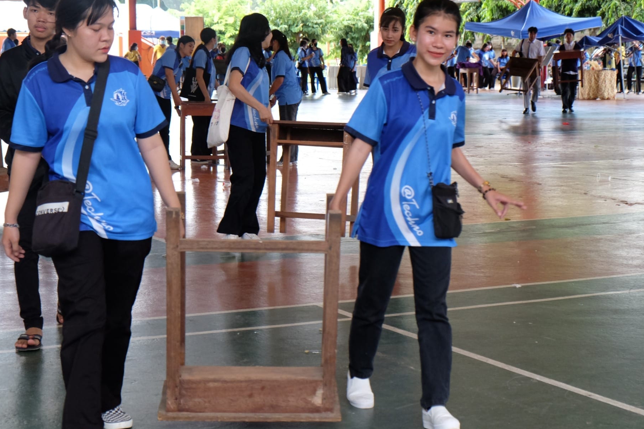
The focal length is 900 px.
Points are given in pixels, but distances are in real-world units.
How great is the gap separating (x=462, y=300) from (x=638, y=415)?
2.04 metres

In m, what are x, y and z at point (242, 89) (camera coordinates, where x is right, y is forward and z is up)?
(-0.61, 6.98, 0.97)

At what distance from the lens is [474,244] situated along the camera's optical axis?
25.2ft

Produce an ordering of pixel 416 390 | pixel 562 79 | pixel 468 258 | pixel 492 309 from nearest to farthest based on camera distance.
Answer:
pixel 416 390 → pixel 492 309 → pixel 468 258 → pixel 562 79

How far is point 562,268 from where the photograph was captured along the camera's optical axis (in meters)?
6.77

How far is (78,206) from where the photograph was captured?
10.7 feet

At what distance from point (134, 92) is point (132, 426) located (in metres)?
1.38

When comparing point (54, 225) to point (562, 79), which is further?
point (562, 79)

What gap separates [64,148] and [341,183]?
3.57ft

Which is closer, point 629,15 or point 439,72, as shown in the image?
point 439,72

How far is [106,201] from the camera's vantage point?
11.0ft

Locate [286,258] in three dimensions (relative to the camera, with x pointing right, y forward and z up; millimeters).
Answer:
(-280, 7149, -345)

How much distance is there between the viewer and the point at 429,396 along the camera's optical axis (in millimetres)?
3682

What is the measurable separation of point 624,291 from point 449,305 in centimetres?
128

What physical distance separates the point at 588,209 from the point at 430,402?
6.21m

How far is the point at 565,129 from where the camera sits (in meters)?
18.9

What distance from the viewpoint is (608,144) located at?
15763mm

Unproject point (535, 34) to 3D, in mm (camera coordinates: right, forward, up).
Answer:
(5605, 23766, 4742)

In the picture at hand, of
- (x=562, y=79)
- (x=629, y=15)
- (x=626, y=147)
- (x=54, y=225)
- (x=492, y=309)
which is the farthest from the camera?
(x=629, y=15)

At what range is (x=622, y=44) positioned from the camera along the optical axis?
1294 inches

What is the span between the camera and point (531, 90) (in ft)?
78.1

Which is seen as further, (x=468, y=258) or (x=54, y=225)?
(x=468, y=258)

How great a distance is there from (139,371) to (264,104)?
131 inches
